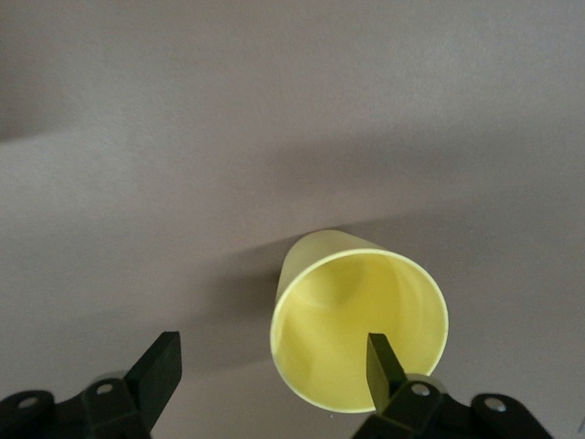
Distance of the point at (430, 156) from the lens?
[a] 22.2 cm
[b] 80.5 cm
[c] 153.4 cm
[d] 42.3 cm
a
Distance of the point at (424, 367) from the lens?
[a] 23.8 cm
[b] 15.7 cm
b
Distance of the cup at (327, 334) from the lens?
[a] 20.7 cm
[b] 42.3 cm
a
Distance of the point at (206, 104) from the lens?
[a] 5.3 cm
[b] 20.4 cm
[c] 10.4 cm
b
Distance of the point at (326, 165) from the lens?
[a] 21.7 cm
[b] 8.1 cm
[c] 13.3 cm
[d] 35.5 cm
a
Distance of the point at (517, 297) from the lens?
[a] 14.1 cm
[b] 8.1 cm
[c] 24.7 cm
c
